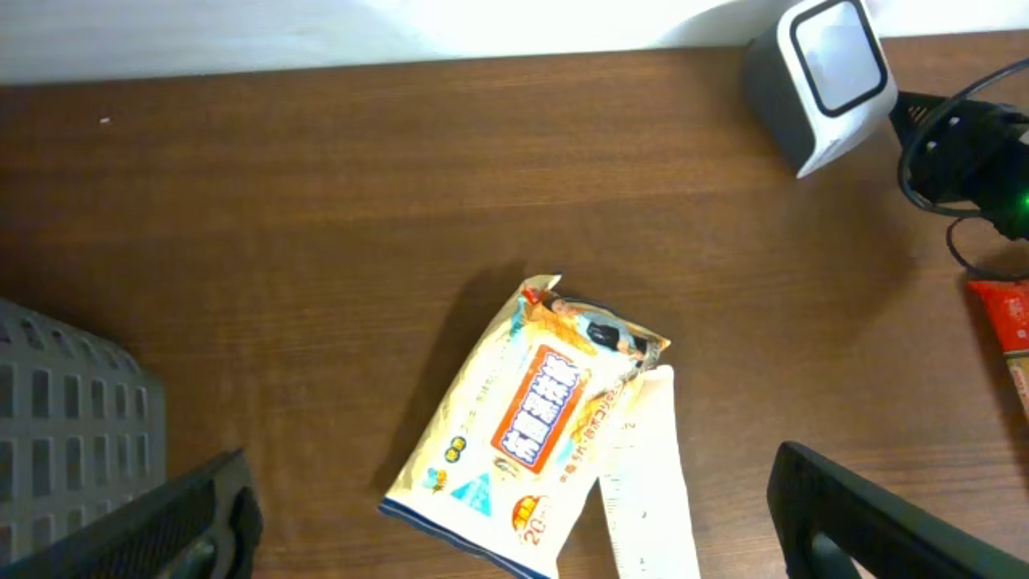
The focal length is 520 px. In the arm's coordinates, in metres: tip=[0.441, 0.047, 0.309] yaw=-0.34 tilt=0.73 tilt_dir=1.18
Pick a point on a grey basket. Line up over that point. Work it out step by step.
Grey basket: at (81, 396)
Going straight down, the gripper lands at: (496, 445)
Offset right in the picture ≈ -0.244 m
Offset up in the picture ≈ 0.025 m
Picture right, in the arm's axes = (cos(yaw), sin(yaw)) = (cos(-0.34), sin(-0.34)) = (0.943, -0.333)
Picture up, in the arm's axes = (-sin(yaw), cos(yaw)) = (0.333, 0.943)
Move = offset right × picture right + offset up × picture up = -0.244 × (0.943, -0.333) + 0.025 × (0.333, 0.943) = (-0.222, 0.105) m
Target = tip + move = (0.441, 0.047) + (-0.222, 0.105) = (0.219, 0.152) m
Length of the move = √((-0.222)² + 0.105²) = 0.246 m
Lined up before the move (within 0.02 m)? 0.246 ≥ 0.02, so no
